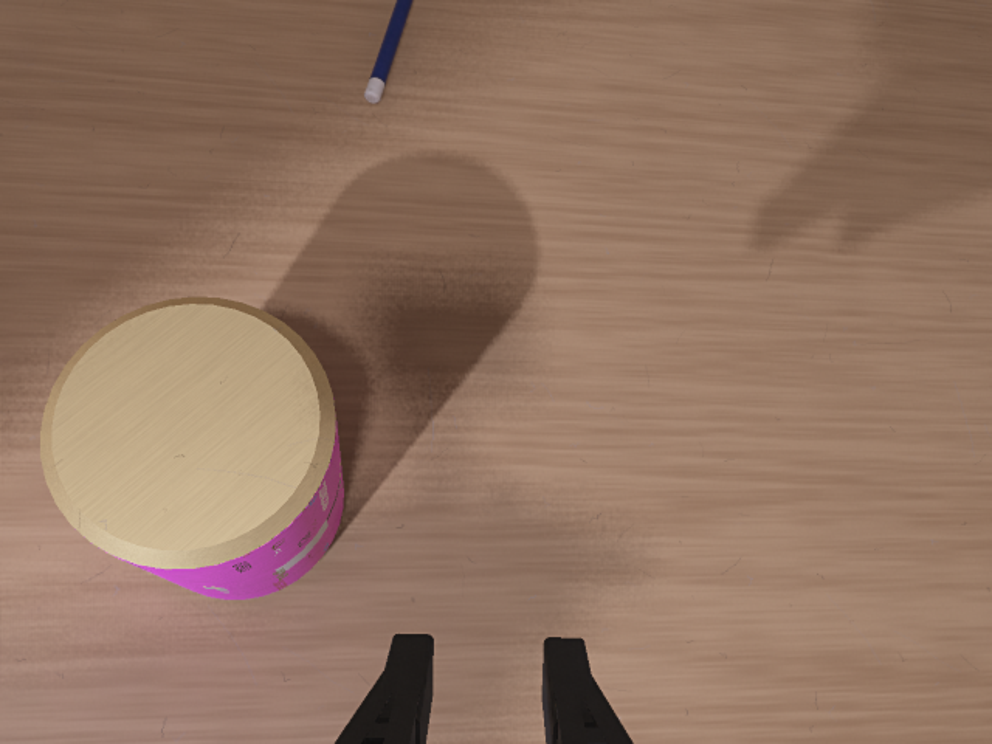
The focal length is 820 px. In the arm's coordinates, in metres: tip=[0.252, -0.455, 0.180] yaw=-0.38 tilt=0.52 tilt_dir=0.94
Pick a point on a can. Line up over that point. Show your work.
Can: at (199, 447)
Going straight down, the gripper lands at: (420, 666)
Gap right in the picture: about -0.066 m
Gap up in the picture: about 0.051 m
Picture right, in the arm's axes = (cos(yaw), sin(yaw)) = (cos(-0.38), sin(-0.38)) = (0.929, -0.371)
Picture up, in the arm's axes = (-sin(yaw), cos(yaw)) = (0.371, 0.929)
Move = gap right * picture right + gap up * picture up = -0.066 * (0.929, -0.371) + 0.051 * (0.371, 0.929) = (-0.042, 0.072) m
New position = tip + move = (0.252, -0.455) + (-0.042, 0.072) = (0.210, -0.383) m
Distance to move = sqrt((-0.042)^2 + 0.072^2) = 0.083 m
Lined up already (within 0.02 m)? 0.083 >= 0.02, so no
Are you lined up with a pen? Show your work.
Pen: at (388, 50)
Going straight down, the gripper lands at: (420, 666)
Gap right in the picture: about -0.029 m
Gap up in the picture: about 0.272 m
Picture right, in the arm's axes = (cos(yaw), sin(yaw)) = (cos(-0.38), sin(-0.38)) = (0.929, -0.371)
Picture up, in the arm's axes = (-sin(yaw), cos(yaw)) = (0.371, 0.929)
Move = gap right * picture right + gap up * picture up = -0.029 * (0.929, -0.371) + 0.272 * (0.371, 0.929) = (0.074, 0.263) m
New position = tip + move = (0.252, -0.455) + (0.074, 0.263) = (0.326, -0.192) m
Distance to move = sqrt(0.074^2 + 0.263^2) = 0.273 m
Lined up (within 0.02 m)? 0.273 >= 0.02, so no
